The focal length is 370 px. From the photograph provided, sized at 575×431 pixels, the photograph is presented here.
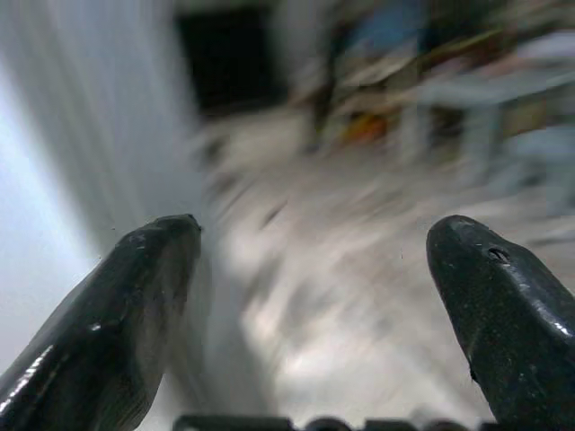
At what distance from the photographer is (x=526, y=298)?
2.54 inches

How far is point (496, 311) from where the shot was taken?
0.07 meters

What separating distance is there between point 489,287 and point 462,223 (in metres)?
0.03

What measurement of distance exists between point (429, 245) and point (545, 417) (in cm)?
4.5

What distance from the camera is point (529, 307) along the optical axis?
6.3cm

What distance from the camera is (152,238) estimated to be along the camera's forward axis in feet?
0.25

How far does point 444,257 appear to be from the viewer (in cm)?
9.0

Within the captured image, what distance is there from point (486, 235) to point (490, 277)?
13 millimetres

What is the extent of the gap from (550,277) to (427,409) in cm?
97.4

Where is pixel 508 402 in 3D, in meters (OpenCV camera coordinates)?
(0.041, 0.035, 0.068)

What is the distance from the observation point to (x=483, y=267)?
75 millimetres

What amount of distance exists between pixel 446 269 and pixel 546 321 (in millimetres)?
29

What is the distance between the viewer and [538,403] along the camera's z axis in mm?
63

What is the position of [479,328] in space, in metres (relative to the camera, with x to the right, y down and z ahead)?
(0.039, 0.024, 0.076)

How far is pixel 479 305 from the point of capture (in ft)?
0.25

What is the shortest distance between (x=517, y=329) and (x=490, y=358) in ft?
0.04

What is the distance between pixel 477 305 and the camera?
7.7cm

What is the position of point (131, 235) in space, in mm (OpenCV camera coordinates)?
(-44, 6, 98)
